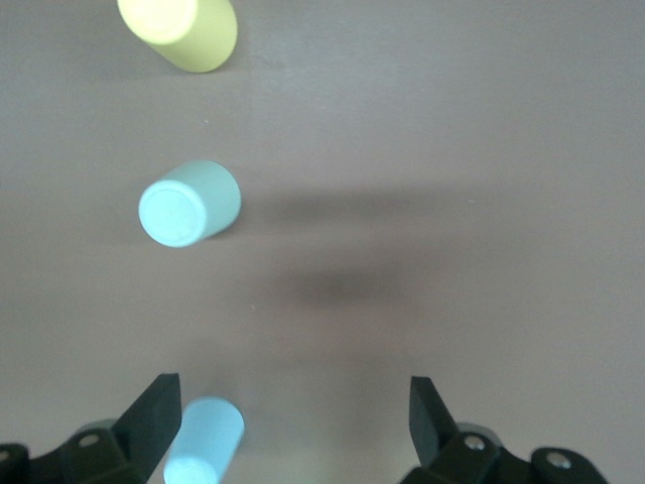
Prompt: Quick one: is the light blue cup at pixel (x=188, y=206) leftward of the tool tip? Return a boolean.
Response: true

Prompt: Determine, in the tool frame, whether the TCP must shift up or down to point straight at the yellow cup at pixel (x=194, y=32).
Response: up

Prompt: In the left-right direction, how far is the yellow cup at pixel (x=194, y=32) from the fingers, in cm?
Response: left: 8.5 centimeters

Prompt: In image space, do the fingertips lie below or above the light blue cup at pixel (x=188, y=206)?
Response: below

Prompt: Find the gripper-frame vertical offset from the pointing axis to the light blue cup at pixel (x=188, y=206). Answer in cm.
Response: up: 7.2 centimeters

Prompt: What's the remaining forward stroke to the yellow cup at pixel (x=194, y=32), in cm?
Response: 14.8 centimeters

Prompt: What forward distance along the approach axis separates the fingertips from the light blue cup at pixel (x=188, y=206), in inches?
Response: 6.1 inches

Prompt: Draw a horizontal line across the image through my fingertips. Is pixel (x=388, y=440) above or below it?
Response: below

